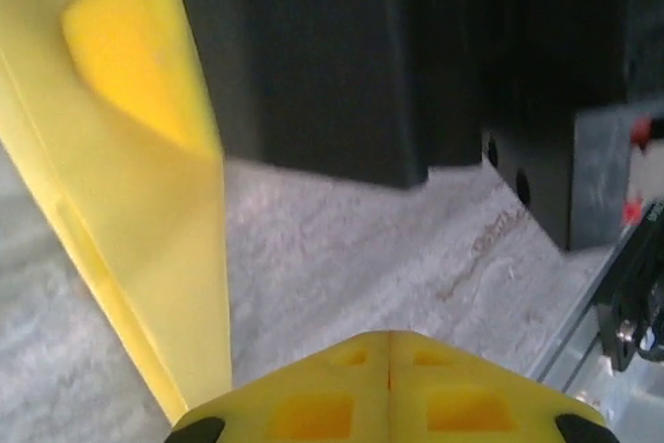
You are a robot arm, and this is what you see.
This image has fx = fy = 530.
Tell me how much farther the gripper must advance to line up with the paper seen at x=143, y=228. 1.3in
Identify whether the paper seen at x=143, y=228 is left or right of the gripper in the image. left
